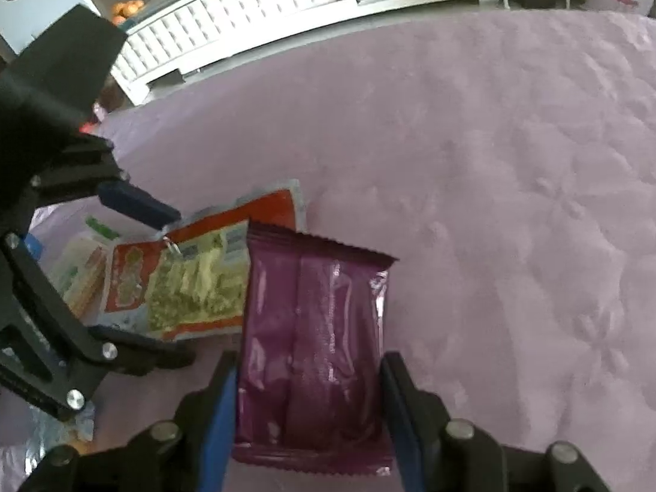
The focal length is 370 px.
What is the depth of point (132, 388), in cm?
17.5
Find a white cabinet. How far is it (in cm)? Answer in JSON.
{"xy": [250, 3], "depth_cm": 110.2}
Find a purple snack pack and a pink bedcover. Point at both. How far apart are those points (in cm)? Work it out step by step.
Purple snack pack: pixel (310, 338), depth ≈ 11.1 cm
Pink bedcover: pixel (549, 219), depth ≈ 14.3 cm
Offset across the image ≈ 11.9 cm
Depth offset = 14.3 − 11.1 = 3.2 cm
Straight-line distance = √(offset across the image² + depth offset²) = √(11.9² + 3.2²) = 12.3 cm
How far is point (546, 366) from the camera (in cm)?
11.6
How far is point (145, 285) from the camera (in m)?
0.203
